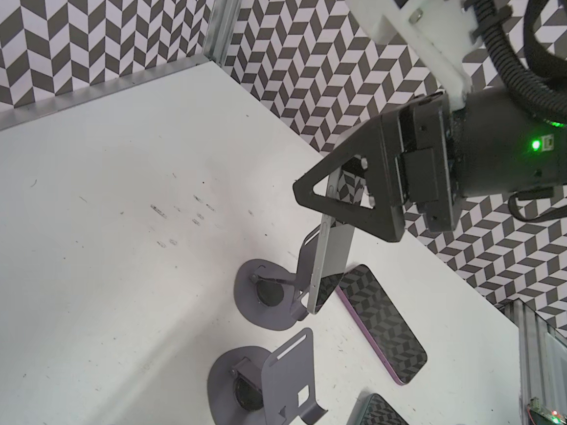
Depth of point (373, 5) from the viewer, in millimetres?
Depth: 195 mm.
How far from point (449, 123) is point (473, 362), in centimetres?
I get 41.0 cm.
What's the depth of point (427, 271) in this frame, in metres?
It's 0.535 m away.
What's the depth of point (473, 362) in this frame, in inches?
Somewhere near 17.9 in.
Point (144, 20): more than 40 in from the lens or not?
No
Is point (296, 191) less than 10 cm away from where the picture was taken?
No
